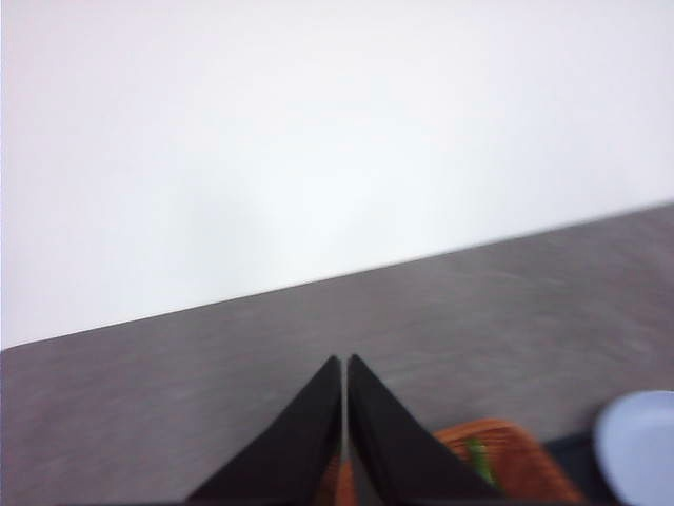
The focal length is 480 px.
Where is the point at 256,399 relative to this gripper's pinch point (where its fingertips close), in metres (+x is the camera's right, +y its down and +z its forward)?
(-0.110, 0.149, 0.465)

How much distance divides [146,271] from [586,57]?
71.2 cm

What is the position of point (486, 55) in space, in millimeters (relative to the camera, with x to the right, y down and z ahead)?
(195, -274, 665)

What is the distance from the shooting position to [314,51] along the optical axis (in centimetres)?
59.5

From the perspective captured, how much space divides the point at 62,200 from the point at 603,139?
821mm

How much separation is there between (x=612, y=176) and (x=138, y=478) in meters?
0.861

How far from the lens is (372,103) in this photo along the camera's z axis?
2.132 feet

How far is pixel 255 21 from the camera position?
559 mm

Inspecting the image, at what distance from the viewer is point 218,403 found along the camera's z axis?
586 mm

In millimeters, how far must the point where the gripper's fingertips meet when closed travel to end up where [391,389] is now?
491

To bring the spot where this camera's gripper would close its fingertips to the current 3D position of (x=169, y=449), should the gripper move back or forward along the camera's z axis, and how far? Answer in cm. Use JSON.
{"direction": "forward", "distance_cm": 41.3}

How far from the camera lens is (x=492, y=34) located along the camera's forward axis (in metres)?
0.652

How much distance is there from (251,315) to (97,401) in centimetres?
22.4

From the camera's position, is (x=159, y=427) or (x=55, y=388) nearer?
(x=159, y=427)

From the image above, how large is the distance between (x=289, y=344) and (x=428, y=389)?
7.85 inches

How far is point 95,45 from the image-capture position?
52.5 cm

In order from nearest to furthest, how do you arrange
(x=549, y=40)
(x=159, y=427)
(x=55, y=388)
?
(x=159, y=427)
(x=55, y=388)
(x=549, y=40)

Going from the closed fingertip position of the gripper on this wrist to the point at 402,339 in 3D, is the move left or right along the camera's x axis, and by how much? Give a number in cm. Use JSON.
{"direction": "right", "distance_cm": 7.9}

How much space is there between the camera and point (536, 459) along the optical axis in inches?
17.21

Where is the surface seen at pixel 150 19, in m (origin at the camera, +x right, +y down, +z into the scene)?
(-0.213, -0.256, 0.526)

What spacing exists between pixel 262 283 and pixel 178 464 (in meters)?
0.296

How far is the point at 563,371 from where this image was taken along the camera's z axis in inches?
23.77

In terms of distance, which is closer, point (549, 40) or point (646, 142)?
point (549, 40)

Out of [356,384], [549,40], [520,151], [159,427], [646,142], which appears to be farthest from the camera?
[646,142]

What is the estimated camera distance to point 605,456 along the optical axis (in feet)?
1.611

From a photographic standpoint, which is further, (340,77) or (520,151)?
(520,151)

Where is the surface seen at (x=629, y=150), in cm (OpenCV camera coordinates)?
(49.4, -18.0, 83.6)
